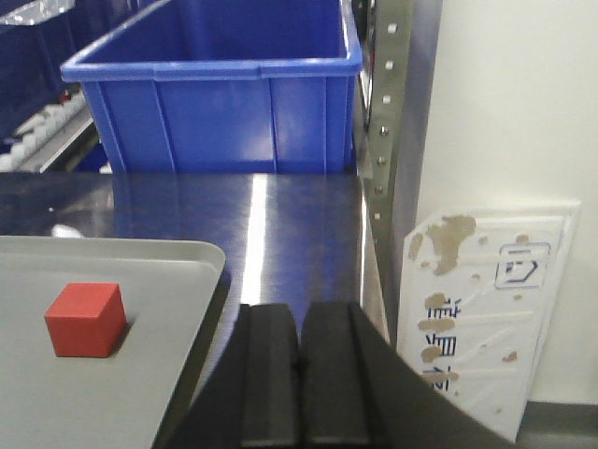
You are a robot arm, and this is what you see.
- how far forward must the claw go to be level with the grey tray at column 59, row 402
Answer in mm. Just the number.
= 129
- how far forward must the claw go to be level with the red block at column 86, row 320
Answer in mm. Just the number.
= 158
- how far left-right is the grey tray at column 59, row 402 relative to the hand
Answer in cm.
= left 14.7
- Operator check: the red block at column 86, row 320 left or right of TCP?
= left
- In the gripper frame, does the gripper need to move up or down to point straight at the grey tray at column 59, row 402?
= down
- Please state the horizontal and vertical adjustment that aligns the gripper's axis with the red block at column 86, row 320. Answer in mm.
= left 136, then down 105
